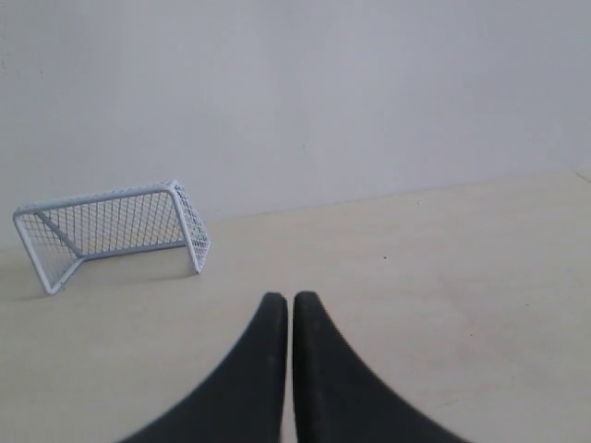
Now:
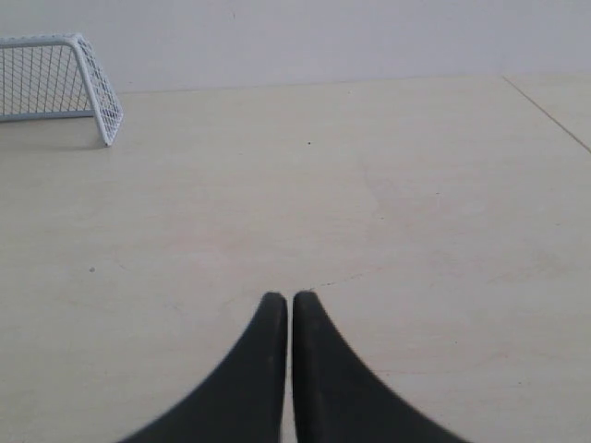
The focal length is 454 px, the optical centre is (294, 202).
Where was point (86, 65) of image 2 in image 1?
[180, 205]
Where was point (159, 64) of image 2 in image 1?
[239, 193]
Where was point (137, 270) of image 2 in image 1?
hidden
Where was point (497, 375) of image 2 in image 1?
out of view
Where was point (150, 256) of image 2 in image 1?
hidden
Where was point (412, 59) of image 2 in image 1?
[475, 165]
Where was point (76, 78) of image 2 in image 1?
[171, 215]
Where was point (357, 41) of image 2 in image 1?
[419, 154]
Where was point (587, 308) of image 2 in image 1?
out of view
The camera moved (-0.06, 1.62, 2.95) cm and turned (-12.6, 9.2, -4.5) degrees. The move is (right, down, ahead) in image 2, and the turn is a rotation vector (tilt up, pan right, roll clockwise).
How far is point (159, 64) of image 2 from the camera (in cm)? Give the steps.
Same point in image 1: (239, 193)
Lens distortion: small
With the camera's turn undone = (239, 193) rotated by (12.6, -9.2, 4.5) degrees = (165, 81)
Disparity in y = 81 - 64 = 17 px
Pixels from centre = 81 - 202 = -121 px
Depth = (focal length * move down - pixels from centre * move ahead) / disparity = (454 * 1.62 - (-121) * 2.95) / 17 = (735.48 - (-356.95)) / 17 = 1092.43 / 17 = 64.3 cm
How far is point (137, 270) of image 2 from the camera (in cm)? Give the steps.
Same point in image 1: hidden, so can't triangulate
Depth by eye ~ 37.4 cm
